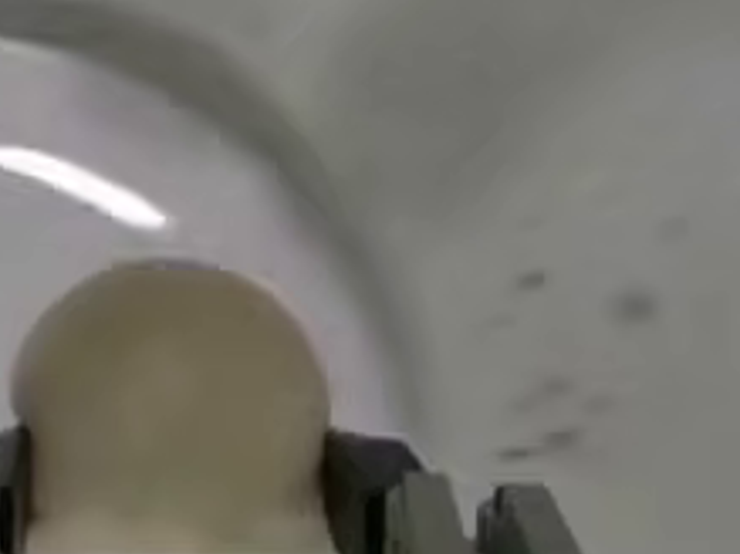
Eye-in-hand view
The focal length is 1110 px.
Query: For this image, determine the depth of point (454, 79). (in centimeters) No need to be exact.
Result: About 41 centimeters.
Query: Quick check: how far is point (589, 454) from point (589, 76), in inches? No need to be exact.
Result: About 6 inches.
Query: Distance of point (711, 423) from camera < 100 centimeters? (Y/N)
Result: Y.
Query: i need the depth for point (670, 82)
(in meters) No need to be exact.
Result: About 0.44 meters.
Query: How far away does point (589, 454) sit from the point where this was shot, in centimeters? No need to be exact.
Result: About 46 centimeters.
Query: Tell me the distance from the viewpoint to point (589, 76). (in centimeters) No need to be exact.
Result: About 43 centimeters.
